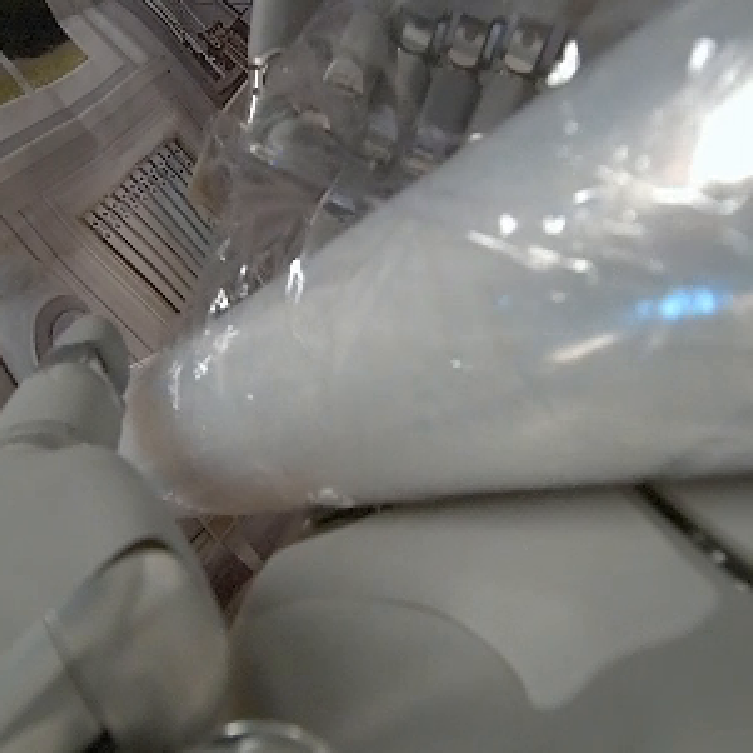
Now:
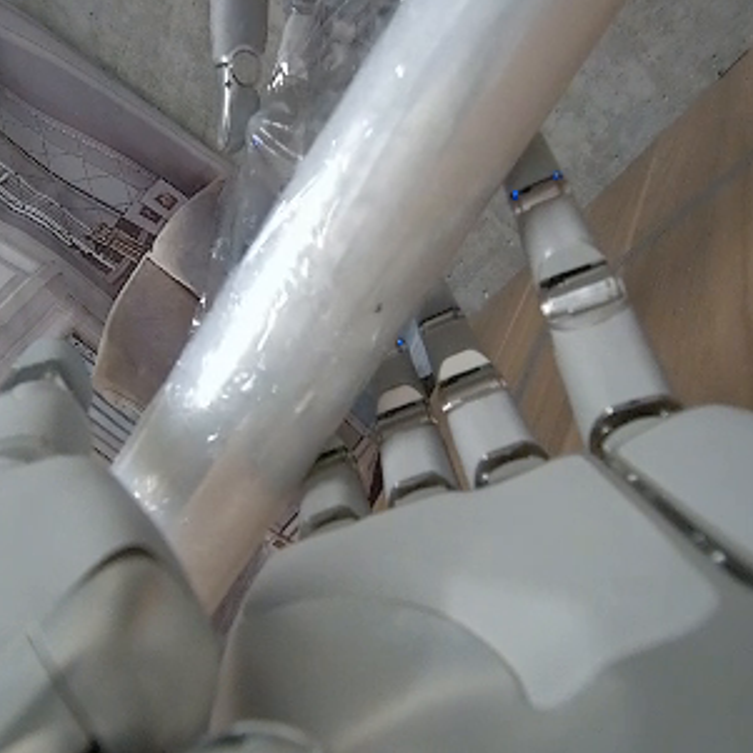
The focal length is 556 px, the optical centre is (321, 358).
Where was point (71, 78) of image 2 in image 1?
out of view
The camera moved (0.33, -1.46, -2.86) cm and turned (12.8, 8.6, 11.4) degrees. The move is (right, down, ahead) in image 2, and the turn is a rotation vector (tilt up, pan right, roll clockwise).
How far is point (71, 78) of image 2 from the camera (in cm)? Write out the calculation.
Same point in image 1: out of view, so can't triangulate
Estimated depth ≈ 83.8 cm
